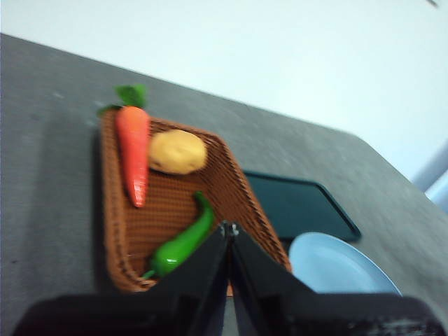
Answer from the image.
**Hey, quick one: is the green pepper or the basket at x=171, y=210 closer to the gripper's fingertips?
a. the basket
b. the green pepper**
b.

**In this gripper-camera shot, is the orange carrot positioned within 130 mm of the fingertips, measured point to point?
a. No
b. Yes**
a.

**Would moving the gripper left take it away from the potato?
a. Yes
b. No**
b.

**Which direction in the image, down or up, should the green pepper be moved toward the potato?
a. up
b. down**
a.

